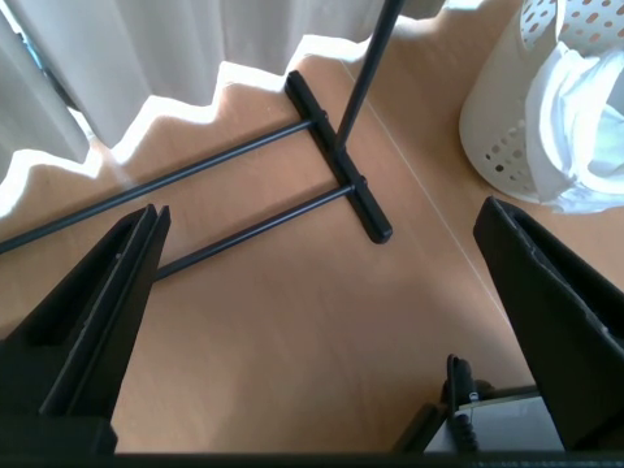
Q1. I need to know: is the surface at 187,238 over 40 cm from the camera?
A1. Yes

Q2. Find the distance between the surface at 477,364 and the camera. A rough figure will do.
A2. 79 cm

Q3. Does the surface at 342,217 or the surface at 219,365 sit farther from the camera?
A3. The surface at 342,217

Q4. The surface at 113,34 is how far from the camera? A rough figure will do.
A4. 63 cm

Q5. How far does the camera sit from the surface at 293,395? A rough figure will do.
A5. 73 cm

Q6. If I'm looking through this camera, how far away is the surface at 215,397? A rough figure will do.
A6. 71 cm

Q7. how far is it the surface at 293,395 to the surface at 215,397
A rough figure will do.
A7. 13 cm

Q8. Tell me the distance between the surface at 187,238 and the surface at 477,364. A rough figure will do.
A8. 58 cm

